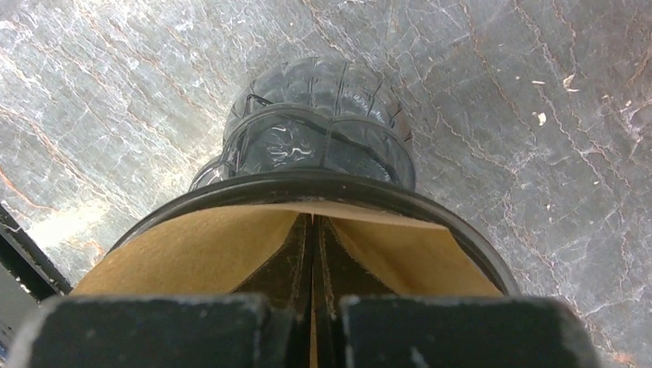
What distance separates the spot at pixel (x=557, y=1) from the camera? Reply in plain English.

Maybe 0.218 m.

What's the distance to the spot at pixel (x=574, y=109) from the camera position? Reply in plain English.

Its depth is about 0.244 m.

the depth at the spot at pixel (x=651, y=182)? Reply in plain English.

The depth is 0.266 m.

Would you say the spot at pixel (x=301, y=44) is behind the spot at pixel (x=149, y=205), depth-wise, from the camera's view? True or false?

False

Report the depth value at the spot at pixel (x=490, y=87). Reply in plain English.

Around 0.237 m.

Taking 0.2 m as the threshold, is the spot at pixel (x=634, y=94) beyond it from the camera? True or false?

True

